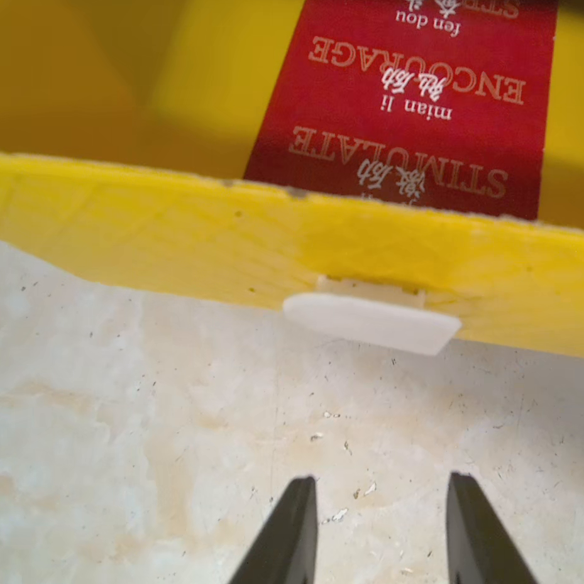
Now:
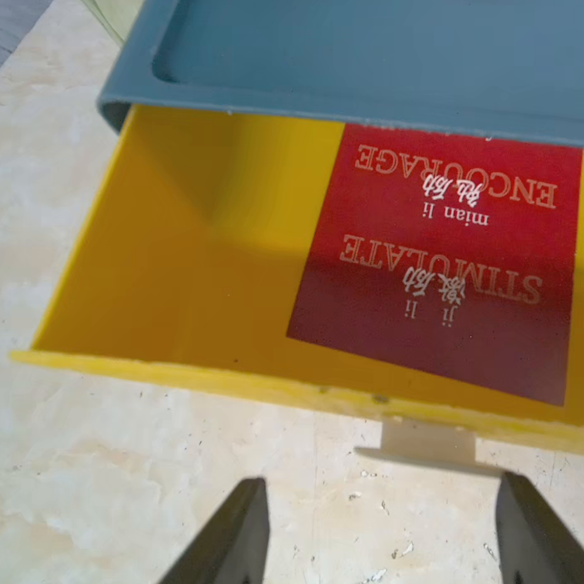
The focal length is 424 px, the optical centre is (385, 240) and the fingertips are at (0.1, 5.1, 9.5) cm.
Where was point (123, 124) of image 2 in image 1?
out of view
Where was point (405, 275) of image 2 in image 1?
[360, 167]
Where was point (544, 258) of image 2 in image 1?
[510, 151]
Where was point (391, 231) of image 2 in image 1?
[346, 123]
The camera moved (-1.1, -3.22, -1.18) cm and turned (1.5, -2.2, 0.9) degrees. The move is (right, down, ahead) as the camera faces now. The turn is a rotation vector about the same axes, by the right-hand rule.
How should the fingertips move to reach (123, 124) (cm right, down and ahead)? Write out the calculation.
Match in image 1: out of view, so can't triangulate
Estimated depth: about 12.0 cm
Right of the camera: about -7.4 cm
Down from the camera: about -3.1 cm
Offset = (right, down, depth) - fingertips = (-7.4, -3.1, 12.0) - (0.1, 5.1, 9.5) = (-7.5, -8.2, 2.5) cm
If I closed now, would that point be between the fingertips? no
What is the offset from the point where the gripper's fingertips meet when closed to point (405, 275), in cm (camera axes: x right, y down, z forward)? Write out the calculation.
Match in image 1: (360, 167)
Lens distortion: small
Corrected for the turn = (360, 167) rotated by (-1.5, 2.2, -0.9) degrees = (375, 179)
Shift in y = 179 - 275 = -96 px
Pixels from centre = 179 - 240 = -61 px
Depth = (focal length * move down - pixels from centre * move ahead) / shift = (424 * (-3.22) - (-61) * (-1.18)) / (-96) = (-1365.28 - 71.98) / (-96) = -1437.26 / (-96) = 15.0 cm
Right of the camera = (x - centre x) * depth / focal length = (405 - 385) * 15.0 / 424 = 0.7 cm
Down from the camera = (y - centre y) * depth / focal length = (275 - 240) * 15.0 / 424 = 1.2 cm
Offset = (right, down, depth) - fingertips = (0.7, 1.2, 15.0) - (0.1, 5.1, 9.5) = (0.6, -3.9, 5.5) cm
If I closed now, would that point be between the fingertips? no
